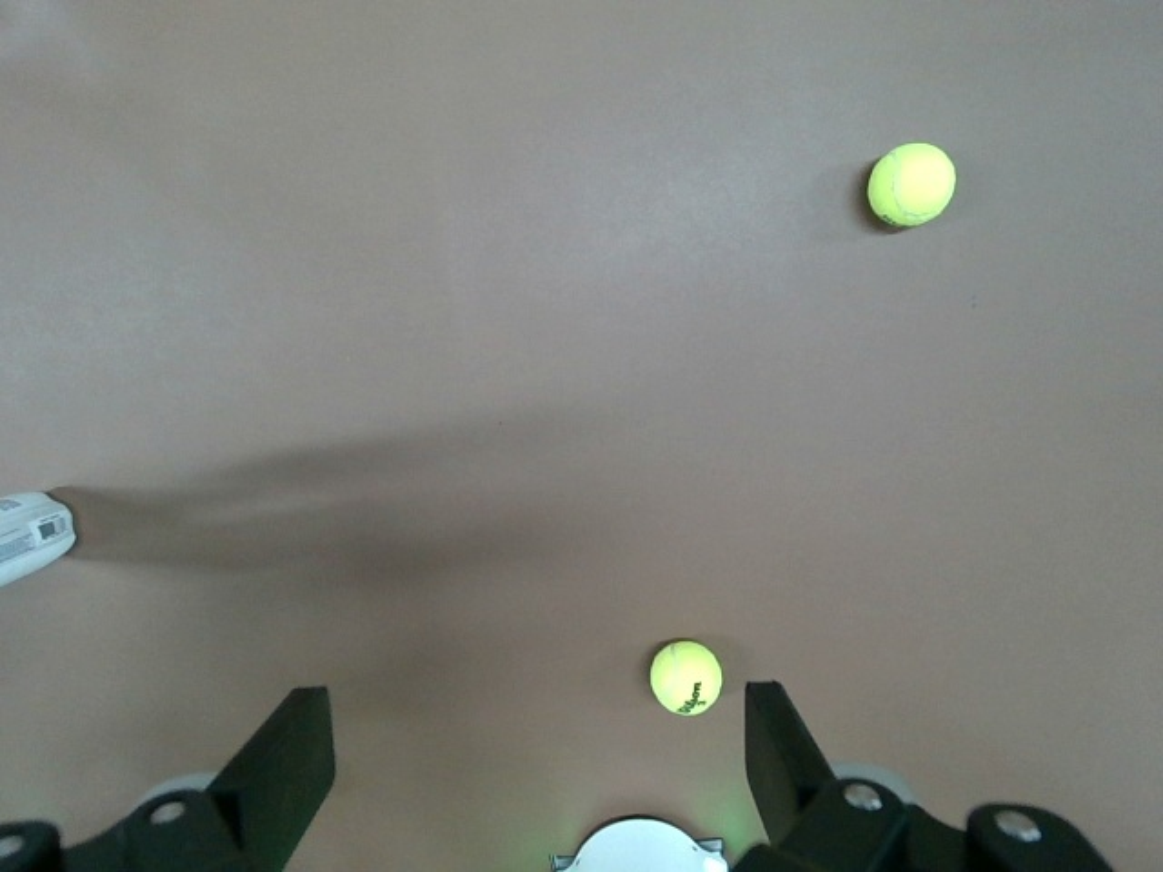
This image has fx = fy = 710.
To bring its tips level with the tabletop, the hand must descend 500 millimetres.
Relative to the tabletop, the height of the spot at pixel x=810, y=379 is 0 millimetres.
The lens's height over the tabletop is 648 millimetres.
